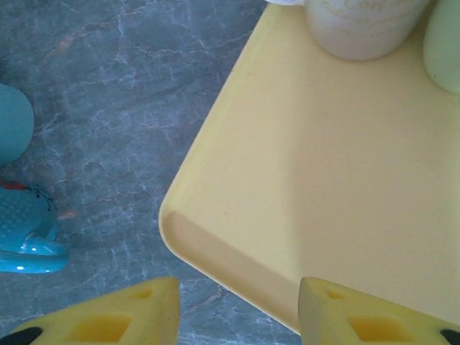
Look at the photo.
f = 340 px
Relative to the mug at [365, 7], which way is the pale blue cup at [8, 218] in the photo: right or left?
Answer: left
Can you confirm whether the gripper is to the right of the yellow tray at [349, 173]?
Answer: no
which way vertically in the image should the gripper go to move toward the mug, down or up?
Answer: up
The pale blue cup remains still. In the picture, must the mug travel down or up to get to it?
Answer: down
